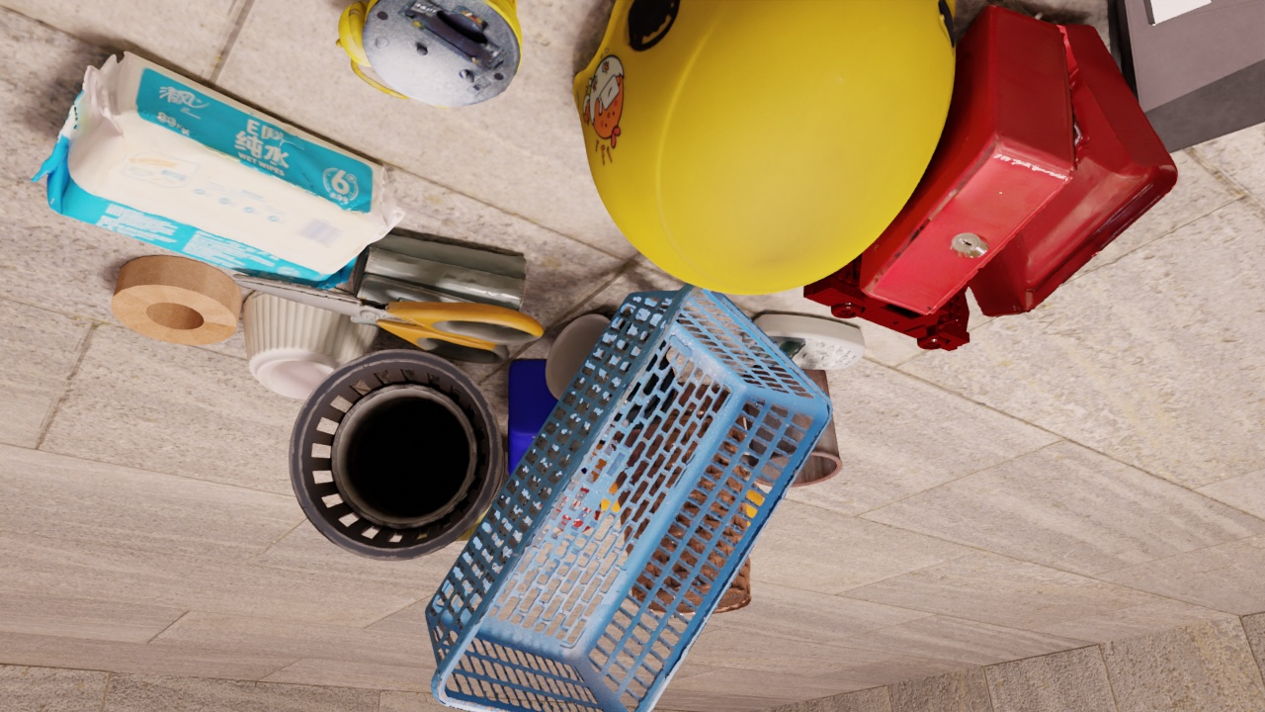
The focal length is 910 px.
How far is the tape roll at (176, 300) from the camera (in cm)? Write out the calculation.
Opposite edges: (111, 300), (241, 300)
Actual size across the line of sight ≈ 10.7 cm
Size in the image = 241 - 111 = 130 px
Depth = focal length × actual size / size in the image = 910 × 10.7 / 130 = 74.9 cm
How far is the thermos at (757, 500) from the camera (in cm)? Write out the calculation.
Opposite edges: (607, 491), (763, 496)
Actual size across the line of sight ≈ 19.1 cm
Size in the image = √((763 - 607)² + (496 - 491)²) = 156 px
Depth = focal length × actual size / size in the image = 910 × 19.1 / 156 = 111.4 cm
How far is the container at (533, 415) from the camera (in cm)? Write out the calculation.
Opposite edges: (513, 361), (514, 470)
Actual size across the line of sight ≈ 10.8 cm
Size in the image = √((514 - 513)² + (470 - 361)²) = 109 px
Depth = focal length × actual size / size in the image = 910 × 10.8 / 109 = 90.2 cm
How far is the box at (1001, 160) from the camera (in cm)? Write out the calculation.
Opposite edges: (1059, 26), (924, 315)
Actual size across the line of sight ≈ 19.7 cm
Size in the image = √((1059 - 924)² + (315 - 26)²) = 319 px
Depth = focal length × actual size / size in the image = 910 × 19.7 / 319 = 56.2 cm
